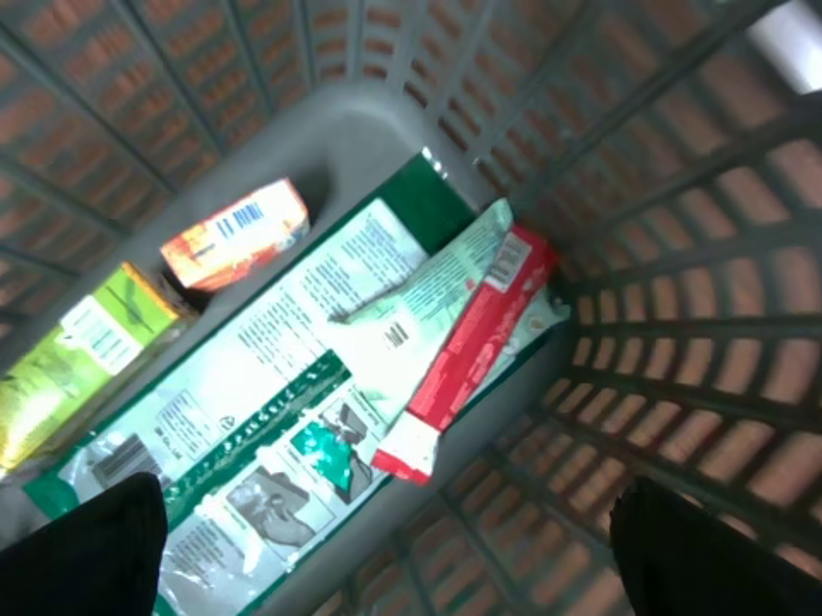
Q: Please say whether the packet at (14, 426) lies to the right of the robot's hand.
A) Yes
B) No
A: B
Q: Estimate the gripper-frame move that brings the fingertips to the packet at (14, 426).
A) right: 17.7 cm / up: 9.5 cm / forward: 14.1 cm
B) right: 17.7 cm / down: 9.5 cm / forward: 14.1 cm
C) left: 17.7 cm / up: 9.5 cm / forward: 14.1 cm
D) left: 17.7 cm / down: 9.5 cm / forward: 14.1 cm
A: D
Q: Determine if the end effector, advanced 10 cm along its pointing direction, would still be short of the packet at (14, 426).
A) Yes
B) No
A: A
